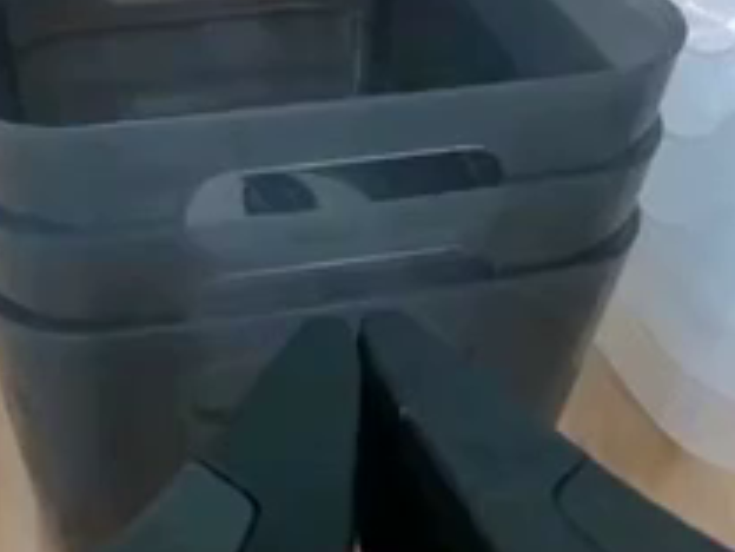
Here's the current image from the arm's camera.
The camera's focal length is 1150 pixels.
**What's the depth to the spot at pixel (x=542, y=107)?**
0.197 metres

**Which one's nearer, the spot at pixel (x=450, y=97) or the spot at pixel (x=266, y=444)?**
the spot at pixel (x=266, y=444)

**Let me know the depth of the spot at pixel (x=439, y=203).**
0.202 metres

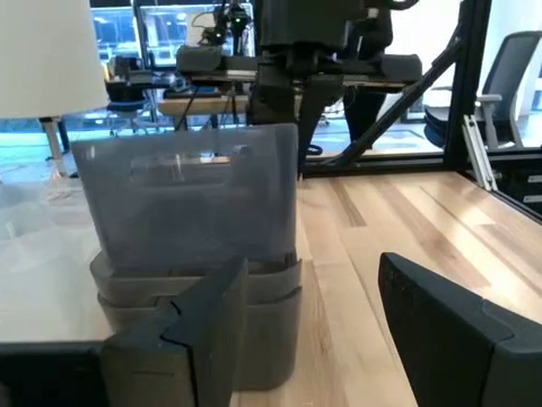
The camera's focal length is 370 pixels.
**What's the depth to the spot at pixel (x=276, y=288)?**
0.219 metres

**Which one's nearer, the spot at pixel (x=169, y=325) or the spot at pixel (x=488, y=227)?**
the spot at pixel (x=169, y=325)

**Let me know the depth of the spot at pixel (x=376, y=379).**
0.276 metres

